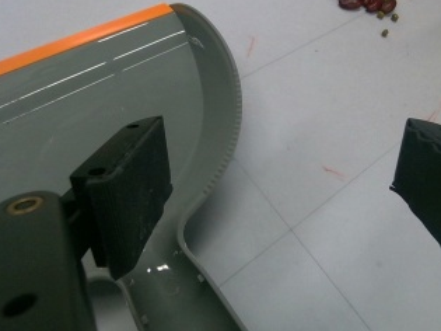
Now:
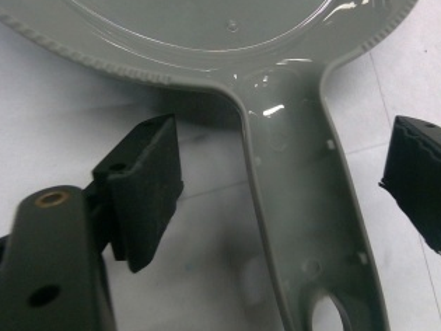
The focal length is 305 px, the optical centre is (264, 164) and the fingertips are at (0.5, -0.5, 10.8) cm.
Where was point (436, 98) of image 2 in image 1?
[312, 179]
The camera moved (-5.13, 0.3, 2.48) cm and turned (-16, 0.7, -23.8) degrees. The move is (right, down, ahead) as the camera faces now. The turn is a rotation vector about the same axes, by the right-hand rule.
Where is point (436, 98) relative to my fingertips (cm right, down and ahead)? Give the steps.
In image 1: (312, 179)
Lens distortion: small
With the camera's turn undone = (312, 179) rotated by (16, -0.7, 23.8) degrees = (316, 113)
Shift in x = 316 - 436 = -120 px
Pixels from centre = 316 - 264 = 52 px
Depth = (focal length * move right - pixels from centre * move ahead) / shift = (305 * (-5.13) - 52 * 2.48) / (-120) = (-1564.65 - 128.96) / (-120) = -1693.61 / (-120) = 14.1 cm
Right of the camera = (x - centre x) * depth / focal length = (436 - 264) * 14.1 / 305 = 8.0 cm
Down from the camera = (y - centre y) * depth / focal length = (98 - 164) * 14.1 / 305 = -3.1 cm
Offset = (right, down, depth) - fingertips = (8.0, -3.1, 14.1) - (0.5, -0.5, 10.8) = (7.5, -2.6, 3.3) cm
Would the fingertips close on that exact spot? no
